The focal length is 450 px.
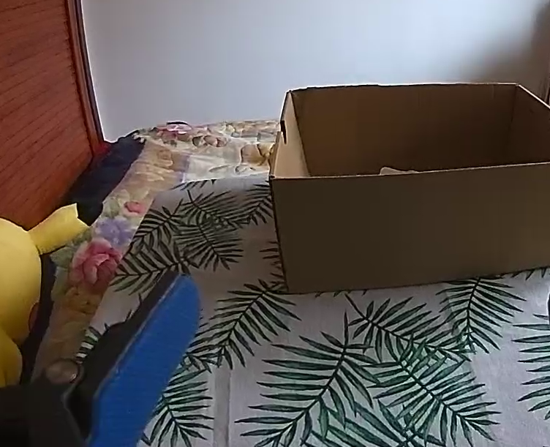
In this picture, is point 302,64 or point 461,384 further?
point 302,64

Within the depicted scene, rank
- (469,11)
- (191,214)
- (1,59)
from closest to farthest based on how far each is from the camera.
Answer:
(191,214) → (1,59) → (469,11)

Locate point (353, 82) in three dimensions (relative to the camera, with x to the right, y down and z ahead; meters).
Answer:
(0.386, -0.708, 2.155)

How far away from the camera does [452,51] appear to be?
2014mm

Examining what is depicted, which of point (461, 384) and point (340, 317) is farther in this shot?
point (340, 317)

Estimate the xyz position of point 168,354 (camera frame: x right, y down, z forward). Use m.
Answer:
(-0.026, 0.032, 0.103)

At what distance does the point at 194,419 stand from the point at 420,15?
212.6cm

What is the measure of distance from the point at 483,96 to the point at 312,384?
0.415 meters

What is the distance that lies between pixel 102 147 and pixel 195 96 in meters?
1.014

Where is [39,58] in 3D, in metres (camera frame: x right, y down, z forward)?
(-0.627, -0.380, 0.983)

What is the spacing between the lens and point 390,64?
208.3 cm

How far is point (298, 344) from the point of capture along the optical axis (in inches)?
14.32

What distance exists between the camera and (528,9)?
6.028 feet

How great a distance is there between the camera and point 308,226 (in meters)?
0.367

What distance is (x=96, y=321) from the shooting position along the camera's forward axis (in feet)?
1.326

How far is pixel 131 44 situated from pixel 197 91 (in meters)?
0.437

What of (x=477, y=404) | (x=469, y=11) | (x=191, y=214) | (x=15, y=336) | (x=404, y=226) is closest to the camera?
(x=477, y=404)

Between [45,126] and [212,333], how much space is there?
2.998ft

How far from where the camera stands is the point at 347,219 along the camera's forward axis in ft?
1.181

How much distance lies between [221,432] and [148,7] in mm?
2170

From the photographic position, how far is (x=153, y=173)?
1142 millimetres

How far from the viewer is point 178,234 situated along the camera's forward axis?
1.697 feet

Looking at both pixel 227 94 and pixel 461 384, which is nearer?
pixel 461 384
